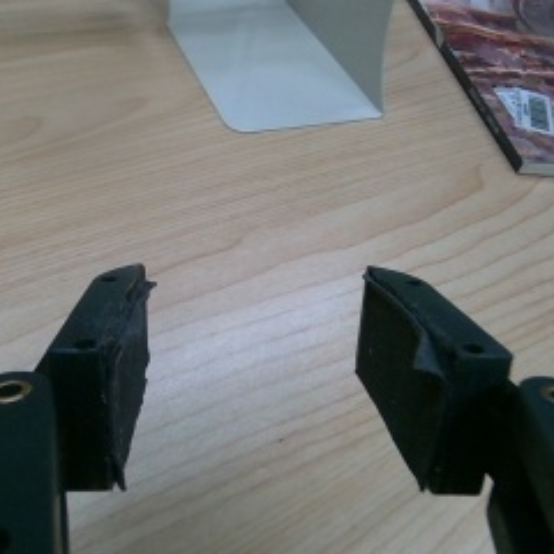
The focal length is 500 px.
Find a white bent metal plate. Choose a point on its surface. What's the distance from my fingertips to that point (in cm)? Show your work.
Where the fingertips would meet: pixel (248, 311), depth: about 11.4 cm
White bent metal plate: pixel (278, 86), depth: about 25.9 cm
Forward = object depth - fingertip depth = 25.9 - 11.4 = 14.5 cm
Right of the fingertips: about 2.8 cm
Down from the fingertips: about -10.7 cm
Distance = sqrt(forward^2 + right^2 + down^2) = sqrt(14.5^2 + 2.8^2 + (-10.7)^2) = 18.2 cm
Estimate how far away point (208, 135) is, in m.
0.23
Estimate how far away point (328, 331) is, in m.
0.17
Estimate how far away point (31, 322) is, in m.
0.16
